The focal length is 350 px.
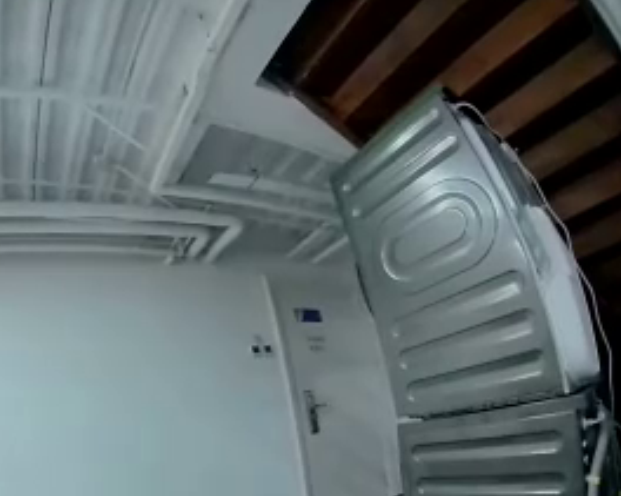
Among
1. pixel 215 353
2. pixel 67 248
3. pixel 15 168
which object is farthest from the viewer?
pixel 215 353

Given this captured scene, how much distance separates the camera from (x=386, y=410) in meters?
3.244

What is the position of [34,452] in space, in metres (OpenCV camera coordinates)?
(-1.416, 1.027, 1.262)

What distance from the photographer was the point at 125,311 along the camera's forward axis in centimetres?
206.6

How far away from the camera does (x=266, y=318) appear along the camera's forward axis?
280.2 centimetres

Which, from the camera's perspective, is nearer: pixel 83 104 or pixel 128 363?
pixel 83 104

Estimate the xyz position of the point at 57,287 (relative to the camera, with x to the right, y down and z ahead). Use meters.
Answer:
(-1.516, 0.148, 1.848)

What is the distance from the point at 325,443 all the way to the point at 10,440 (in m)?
2.303

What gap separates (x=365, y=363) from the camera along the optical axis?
331.8 cm

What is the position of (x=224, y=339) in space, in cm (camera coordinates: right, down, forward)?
(-57.7, 62.7, 245.1)

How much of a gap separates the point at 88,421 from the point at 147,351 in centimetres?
60.5

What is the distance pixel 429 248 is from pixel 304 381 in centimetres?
196.2

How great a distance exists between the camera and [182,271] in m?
2.511

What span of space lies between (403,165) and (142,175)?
62.92 inches

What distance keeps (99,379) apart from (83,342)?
26.4 cm

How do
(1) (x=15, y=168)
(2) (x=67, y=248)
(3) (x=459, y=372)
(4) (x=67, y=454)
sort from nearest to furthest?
(3) (x=459, y=372)
(4) (x=67, y=454)
(1) (x=15, y=168)
(2) (x=67, y=248)

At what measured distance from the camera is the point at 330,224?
10.044 feet

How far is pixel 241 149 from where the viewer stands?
7.839 feet

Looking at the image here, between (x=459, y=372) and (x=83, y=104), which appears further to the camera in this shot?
(x=83, y=104)

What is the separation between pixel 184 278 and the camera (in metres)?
2.494

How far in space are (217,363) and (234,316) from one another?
408 millimetres

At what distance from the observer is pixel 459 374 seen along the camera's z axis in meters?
0.968

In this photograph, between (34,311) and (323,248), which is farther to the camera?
(323,248)
